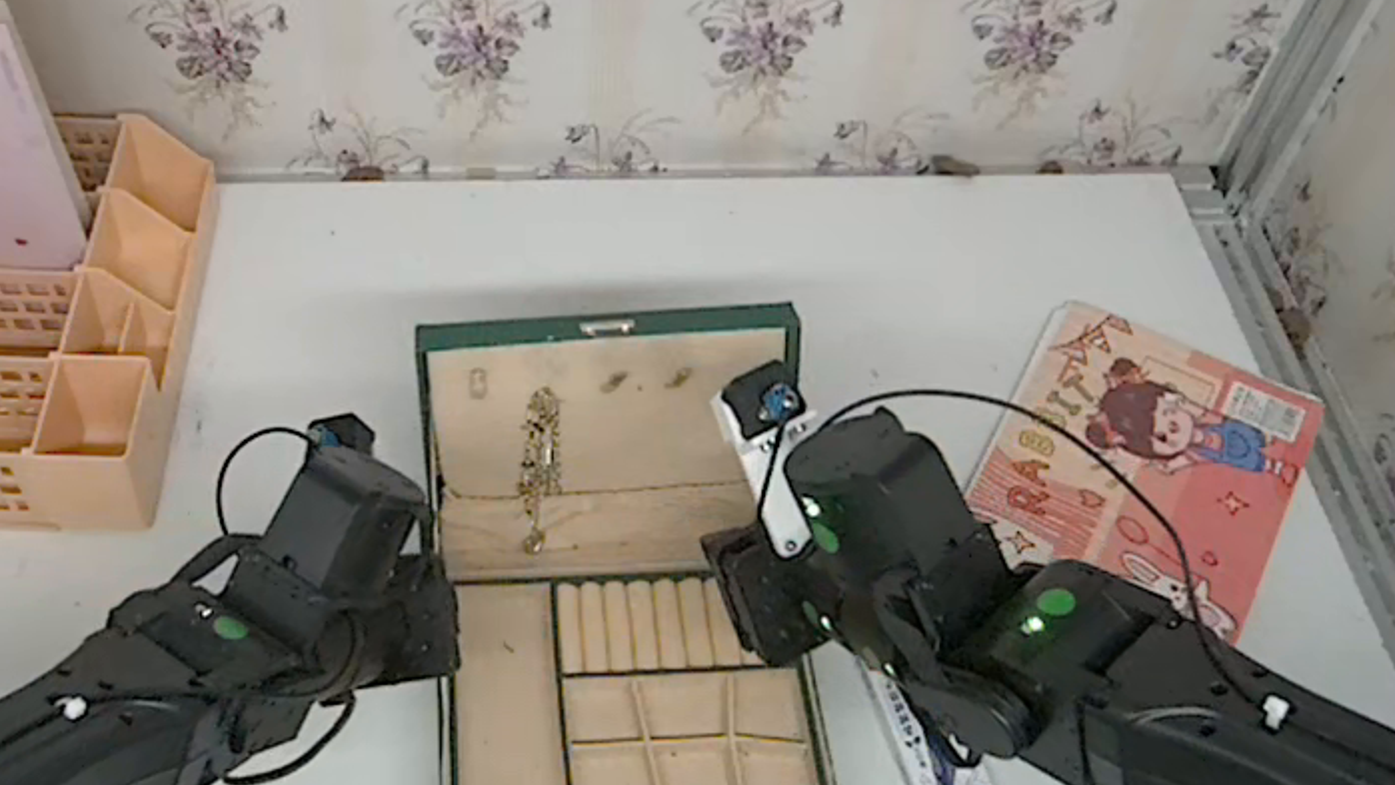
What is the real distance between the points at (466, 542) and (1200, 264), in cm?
66.6
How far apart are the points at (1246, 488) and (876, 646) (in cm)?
53.6
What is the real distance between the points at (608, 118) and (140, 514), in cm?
51.2
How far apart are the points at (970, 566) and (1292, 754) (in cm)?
14.6
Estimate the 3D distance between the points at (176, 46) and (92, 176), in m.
0.145
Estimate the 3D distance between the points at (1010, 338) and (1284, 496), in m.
0.216
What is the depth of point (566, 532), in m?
0.923
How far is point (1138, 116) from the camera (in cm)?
124.5
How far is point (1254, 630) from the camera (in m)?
0.964
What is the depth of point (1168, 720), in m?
0.540
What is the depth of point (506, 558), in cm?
93.4
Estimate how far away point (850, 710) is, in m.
0.934
